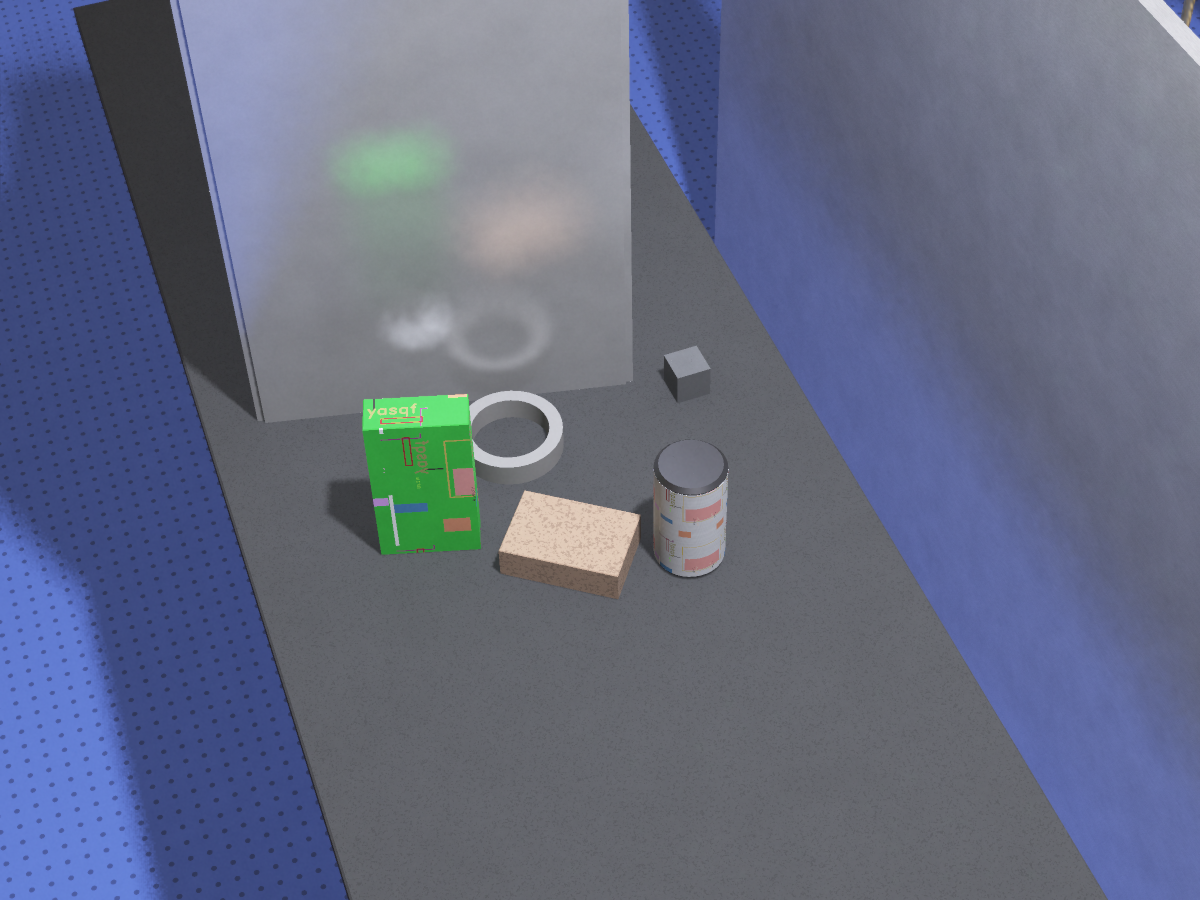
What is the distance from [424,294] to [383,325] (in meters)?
0.054

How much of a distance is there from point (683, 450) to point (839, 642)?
0.722 ft

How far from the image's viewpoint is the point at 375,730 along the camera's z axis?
5.747 feet

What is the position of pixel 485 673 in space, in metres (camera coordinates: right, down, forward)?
(-0.101, 0.197, 1.791)

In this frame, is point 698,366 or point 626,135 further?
point 698,366

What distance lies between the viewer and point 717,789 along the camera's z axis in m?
1.704

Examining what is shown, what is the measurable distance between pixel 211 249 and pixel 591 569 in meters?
0.631

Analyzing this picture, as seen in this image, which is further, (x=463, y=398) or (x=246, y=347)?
(x=246, y=347)

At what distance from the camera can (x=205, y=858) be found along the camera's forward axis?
8.423 feet

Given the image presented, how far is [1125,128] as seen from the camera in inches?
73.57

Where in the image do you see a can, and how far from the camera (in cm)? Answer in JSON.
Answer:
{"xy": [690, 507], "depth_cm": 178.3}

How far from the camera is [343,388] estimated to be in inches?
78.06

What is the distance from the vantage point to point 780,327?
2.972m

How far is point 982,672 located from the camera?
2568 mm

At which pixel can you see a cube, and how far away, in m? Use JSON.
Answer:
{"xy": [687, 374], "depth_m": 1.988}

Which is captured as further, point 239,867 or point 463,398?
point 239,867

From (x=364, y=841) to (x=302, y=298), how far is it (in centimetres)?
51.8

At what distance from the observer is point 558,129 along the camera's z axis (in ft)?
5.857

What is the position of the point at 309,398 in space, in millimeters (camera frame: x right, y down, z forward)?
(-284, -50, 1987)
